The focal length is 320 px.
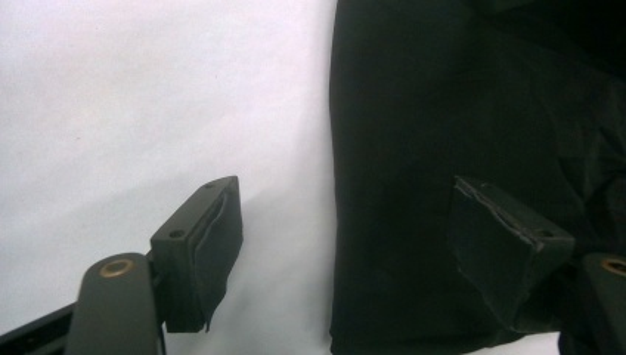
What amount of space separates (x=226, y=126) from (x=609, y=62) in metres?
0.253

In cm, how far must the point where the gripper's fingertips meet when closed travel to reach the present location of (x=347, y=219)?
0.9

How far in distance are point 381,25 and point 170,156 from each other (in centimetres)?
12.1

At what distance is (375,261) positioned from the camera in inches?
4.48

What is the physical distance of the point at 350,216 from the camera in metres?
0.115

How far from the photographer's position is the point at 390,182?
0.437 feet

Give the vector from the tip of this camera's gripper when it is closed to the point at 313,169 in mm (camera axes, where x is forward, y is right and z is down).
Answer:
(15, -10, -10)

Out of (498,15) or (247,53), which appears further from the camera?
(498,15)

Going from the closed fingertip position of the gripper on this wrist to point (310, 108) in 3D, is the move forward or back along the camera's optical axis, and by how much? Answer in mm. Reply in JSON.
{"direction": "forward", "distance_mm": 24}

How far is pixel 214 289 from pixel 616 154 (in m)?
0.237

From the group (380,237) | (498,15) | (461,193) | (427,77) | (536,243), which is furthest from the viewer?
(498,15)

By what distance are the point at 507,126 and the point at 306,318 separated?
14.9 cm

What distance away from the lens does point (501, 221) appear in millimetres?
74

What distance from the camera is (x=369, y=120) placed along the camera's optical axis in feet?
0.460

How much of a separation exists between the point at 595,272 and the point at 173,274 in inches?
3.23

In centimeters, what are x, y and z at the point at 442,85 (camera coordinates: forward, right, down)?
(16.8, 6.9, -4.9)

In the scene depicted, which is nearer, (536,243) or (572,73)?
(536,243)

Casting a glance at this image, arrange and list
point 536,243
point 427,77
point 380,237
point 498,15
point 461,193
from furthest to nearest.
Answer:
1. point 498,15
2. point 427,77
3. point 380,237
4. point 461,193
5. point 536,243

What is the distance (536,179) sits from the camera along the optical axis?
0.171 meters

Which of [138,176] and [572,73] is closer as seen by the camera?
[138,176]

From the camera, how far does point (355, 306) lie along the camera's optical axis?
4.00 inches

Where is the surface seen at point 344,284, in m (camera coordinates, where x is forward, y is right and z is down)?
(0.101, 0.011, 0.034)

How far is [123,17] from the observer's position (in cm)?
12.8

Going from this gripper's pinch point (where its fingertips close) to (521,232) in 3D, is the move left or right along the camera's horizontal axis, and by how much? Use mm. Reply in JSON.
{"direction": "right", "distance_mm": 35}

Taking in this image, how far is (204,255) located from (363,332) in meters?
0.060

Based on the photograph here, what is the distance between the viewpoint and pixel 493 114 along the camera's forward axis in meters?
0.175

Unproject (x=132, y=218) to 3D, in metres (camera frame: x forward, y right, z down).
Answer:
(0.105, -0.059, 0.014)
